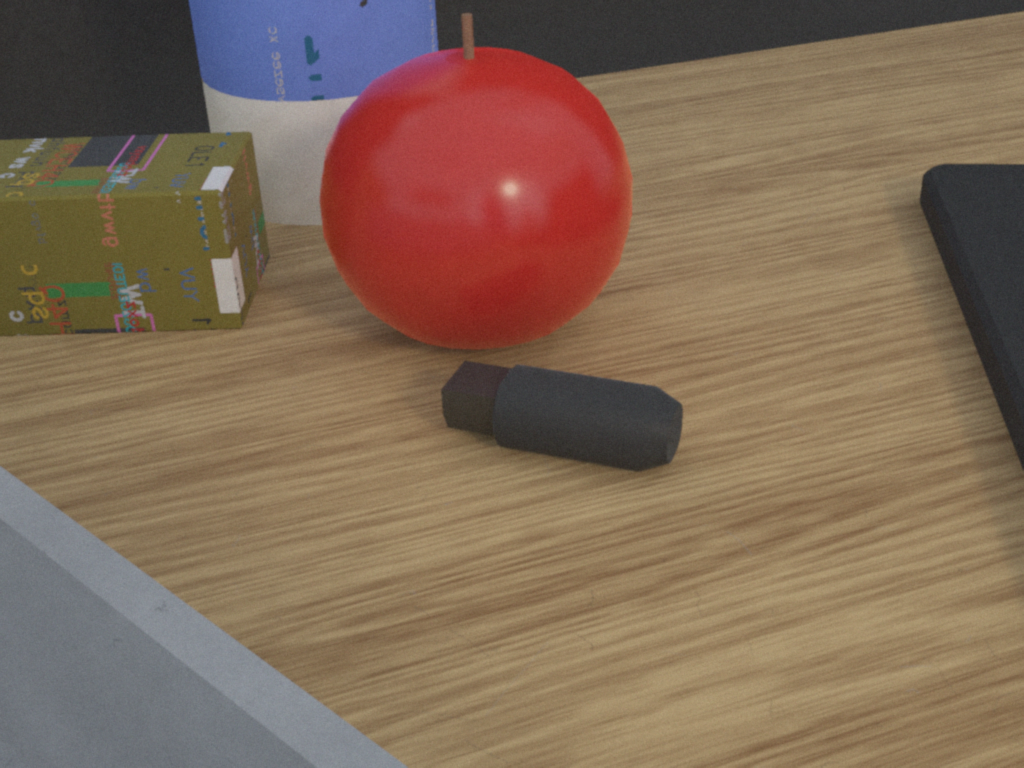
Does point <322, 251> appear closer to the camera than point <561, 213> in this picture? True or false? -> False
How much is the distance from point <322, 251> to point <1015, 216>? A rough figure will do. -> Straight line: 0.20 m.
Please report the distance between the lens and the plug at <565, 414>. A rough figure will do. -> Depth: 0.27 m.
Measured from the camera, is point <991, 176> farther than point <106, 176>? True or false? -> True
